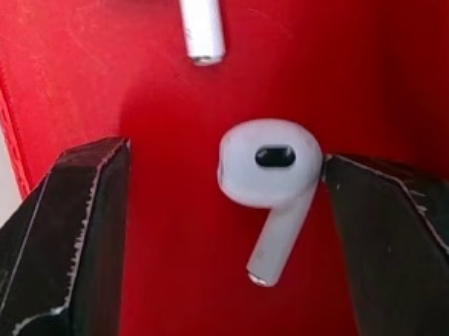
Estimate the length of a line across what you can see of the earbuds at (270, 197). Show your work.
True span ~ 2.9 cm
Endpoints: (270, 118), (270, 286)
Span in pixels = 286 - 118 = 168 px
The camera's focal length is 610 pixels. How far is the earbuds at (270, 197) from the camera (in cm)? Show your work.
Distance from the camera = focal length * true span / span in pixels = 610 * 2.9 / 168 = 10.5 cm
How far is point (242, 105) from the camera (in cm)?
10.3
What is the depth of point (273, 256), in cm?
10.5
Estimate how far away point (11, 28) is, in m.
0.103
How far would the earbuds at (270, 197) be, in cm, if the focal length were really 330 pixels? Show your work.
Distance from the camera = focal length * true span / span in pixels = 330 * 2.9 / 168 = 5.7 cm
